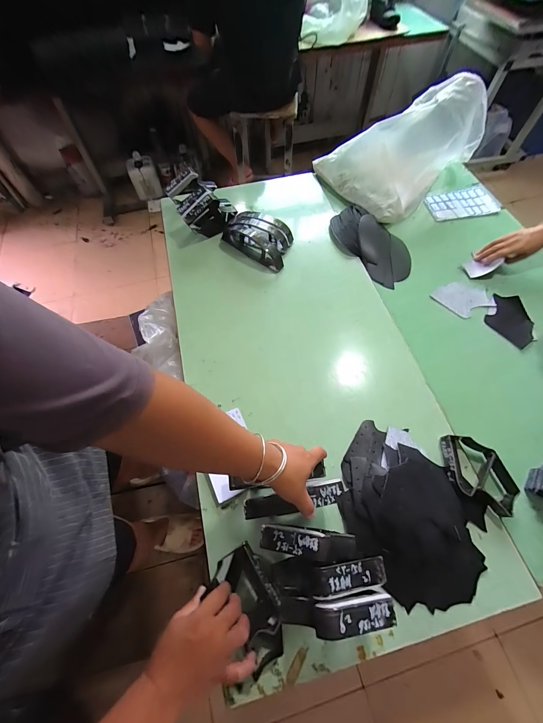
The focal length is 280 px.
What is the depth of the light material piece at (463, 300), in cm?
73.7
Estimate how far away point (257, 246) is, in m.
0.777
